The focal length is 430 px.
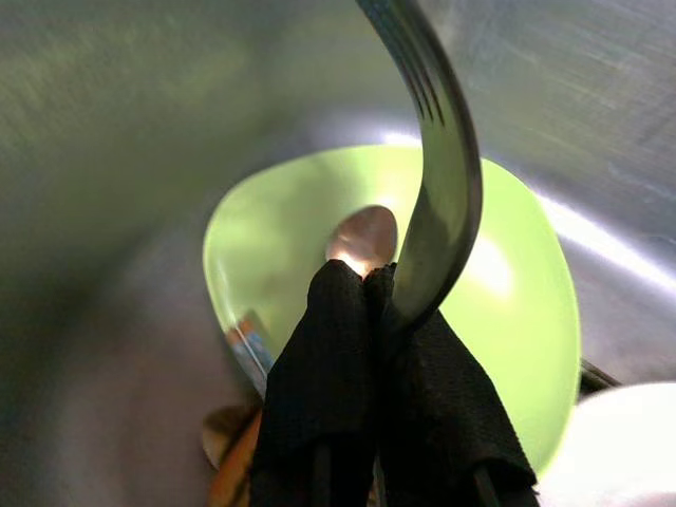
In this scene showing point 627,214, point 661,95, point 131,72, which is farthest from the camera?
point 627,214

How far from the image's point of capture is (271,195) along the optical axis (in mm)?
247

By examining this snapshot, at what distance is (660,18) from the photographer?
8.17 inches

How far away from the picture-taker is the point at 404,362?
2.55 inches

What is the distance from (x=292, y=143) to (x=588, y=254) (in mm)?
212

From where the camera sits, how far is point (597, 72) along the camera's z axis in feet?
0.77

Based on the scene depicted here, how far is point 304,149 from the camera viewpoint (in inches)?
10.84

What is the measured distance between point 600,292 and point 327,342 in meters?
0.27

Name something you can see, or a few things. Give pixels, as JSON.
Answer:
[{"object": "fork", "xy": [443, 180]}]

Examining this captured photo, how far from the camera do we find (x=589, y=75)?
0.23m

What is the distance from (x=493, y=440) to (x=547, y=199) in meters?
0.27

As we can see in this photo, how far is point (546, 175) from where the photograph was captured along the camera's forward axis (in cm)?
28.1

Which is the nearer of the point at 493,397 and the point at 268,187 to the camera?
the point at 493,397

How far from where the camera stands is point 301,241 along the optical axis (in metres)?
0.23

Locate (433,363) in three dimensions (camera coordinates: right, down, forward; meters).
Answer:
(0.015, 0.017, 0.063)

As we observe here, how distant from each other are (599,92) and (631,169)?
0.180 ft

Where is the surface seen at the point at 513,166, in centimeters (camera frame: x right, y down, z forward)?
(12.2, -5.5, 28.5)

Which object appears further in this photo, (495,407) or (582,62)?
(582,62)
